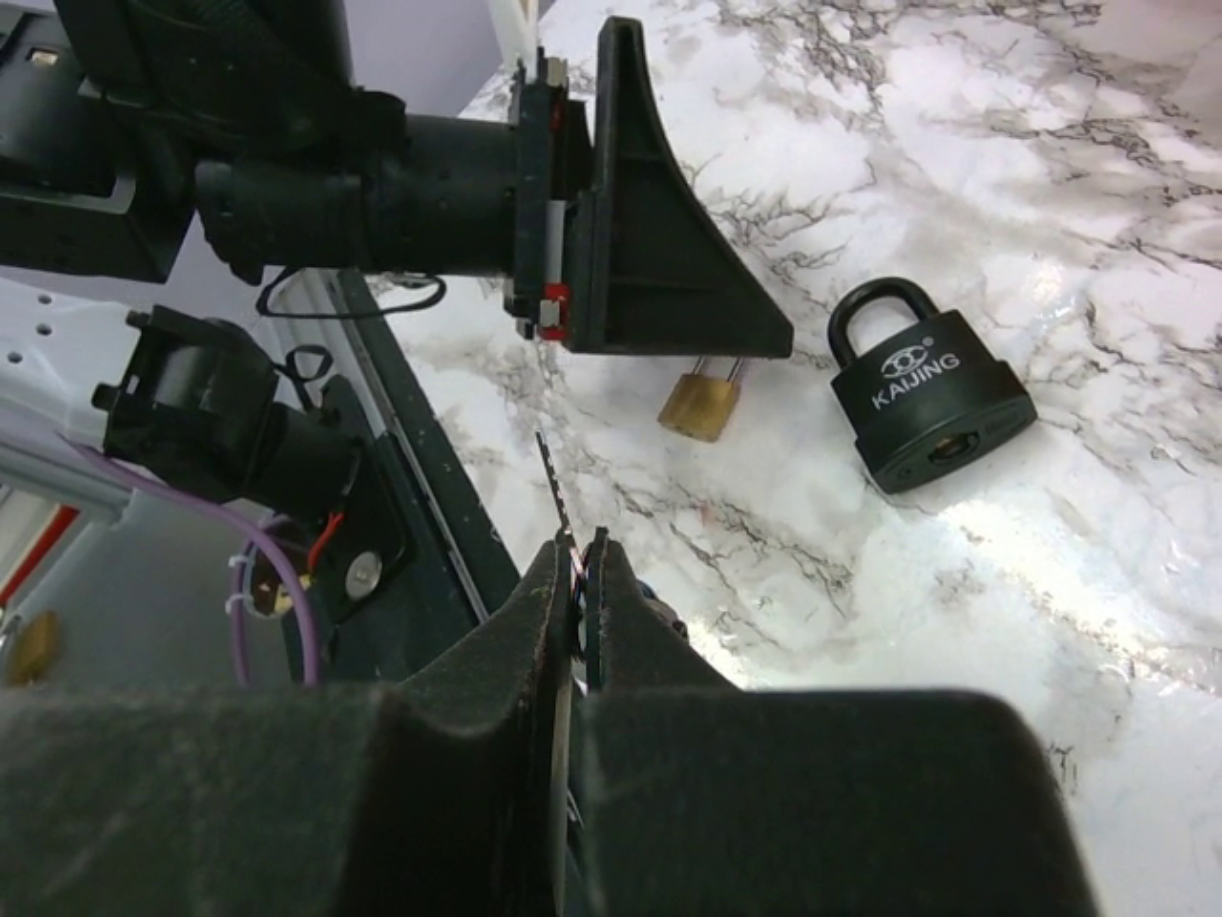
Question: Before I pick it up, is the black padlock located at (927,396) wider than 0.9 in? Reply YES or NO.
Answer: YES

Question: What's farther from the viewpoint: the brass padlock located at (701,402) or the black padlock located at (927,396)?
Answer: the brass padlock

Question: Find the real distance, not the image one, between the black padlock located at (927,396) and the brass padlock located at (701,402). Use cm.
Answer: 10.6 cm

